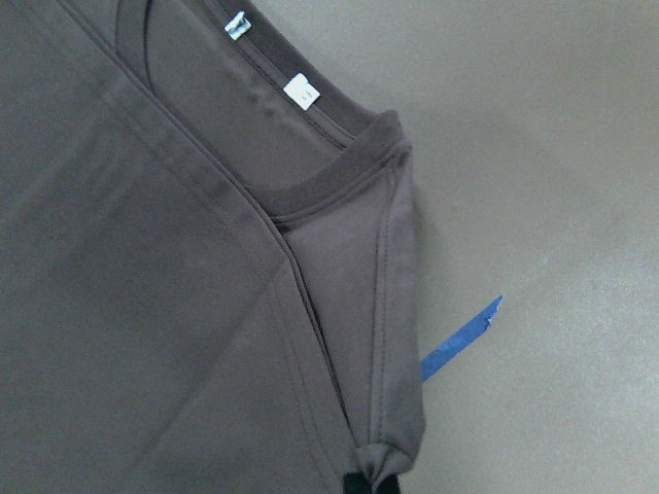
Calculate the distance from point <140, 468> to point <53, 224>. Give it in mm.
156
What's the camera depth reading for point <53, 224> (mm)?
291
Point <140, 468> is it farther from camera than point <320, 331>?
yes
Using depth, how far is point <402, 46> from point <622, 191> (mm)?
146
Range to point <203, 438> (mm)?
273
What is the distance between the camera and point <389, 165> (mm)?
247
